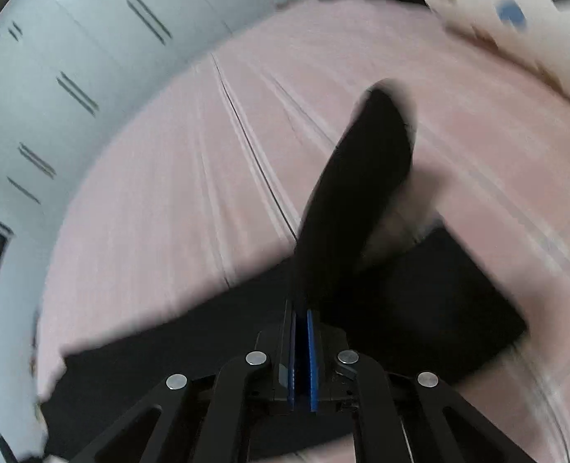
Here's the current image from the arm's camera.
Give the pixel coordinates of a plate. not in frame
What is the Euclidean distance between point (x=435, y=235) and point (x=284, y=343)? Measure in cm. 13.9cm
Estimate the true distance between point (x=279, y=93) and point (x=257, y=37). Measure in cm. 49.9cm
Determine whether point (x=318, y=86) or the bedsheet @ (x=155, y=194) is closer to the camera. point (x=318, y=86)
